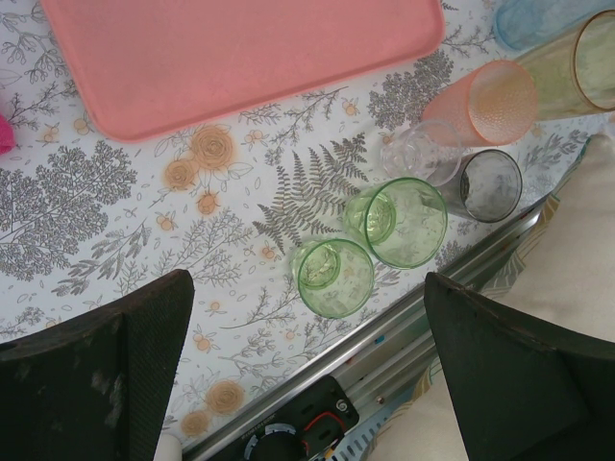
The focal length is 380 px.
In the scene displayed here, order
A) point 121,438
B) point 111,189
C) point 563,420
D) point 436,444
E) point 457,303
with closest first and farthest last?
point 563,420 < point 121,438 < point 457,303 < point 436,444 < point 111,189

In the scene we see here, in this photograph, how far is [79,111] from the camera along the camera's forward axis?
0.35m

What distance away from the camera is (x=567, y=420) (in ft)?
0.22

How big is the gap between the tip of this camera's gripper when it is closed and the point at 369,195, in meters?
0.21

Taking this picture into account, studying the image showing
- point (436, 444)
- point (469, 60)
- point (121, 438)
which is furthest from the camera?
point (469, 60)

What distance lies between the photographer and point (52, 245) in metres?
0.35

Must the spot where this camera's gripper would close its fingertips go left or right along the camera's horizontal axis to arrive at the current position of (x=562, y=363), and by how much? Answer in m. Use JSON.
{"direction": "right", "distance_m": 0.046}

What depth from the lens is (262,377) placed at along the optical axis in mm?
416

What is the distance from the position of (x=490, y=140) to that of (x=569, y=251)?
14.3cm

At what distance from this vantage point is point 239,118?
383 millimetres

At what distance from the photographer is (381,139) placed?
42.2 cm

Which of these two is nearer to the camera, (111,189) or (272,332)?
(111,189)

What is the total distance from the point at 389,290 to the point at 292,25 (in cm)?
30.8

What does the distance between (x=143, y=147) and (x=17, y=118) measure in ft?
0.36

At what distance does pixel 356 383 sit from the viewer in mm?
447

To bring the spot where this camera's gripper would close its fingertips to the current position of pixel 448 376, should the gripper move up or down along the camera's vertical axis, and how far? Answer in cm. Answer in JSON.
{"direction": "down", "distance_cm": 2.9}

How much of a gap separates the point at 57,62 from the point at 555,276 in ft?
1.69

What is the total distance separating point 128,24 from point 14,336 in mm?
313

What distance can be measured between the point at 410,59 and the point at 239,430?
45.3cm

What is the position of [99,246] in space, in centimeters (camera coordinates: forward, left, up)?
(36.3, 19.8, -1.5)

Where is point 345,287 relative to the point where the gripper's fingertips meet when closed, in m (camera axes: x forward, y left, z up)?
(0.238, -0.041, -0.039)

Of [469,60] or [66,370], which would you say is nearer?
[66,370]

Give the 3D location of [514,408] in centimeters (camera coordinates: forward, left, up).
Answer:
(8.3, -4.7, -4.0)

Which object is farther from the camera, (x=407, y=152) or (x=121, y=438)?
(x=407, y=152)

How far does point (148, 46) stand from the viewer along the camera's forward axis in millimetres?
353

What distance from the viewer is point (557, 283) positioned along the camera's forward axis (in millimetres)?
366

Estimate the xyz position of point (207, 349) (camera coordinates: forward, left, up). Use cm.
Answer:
(39.8, 10.3, -12.5)
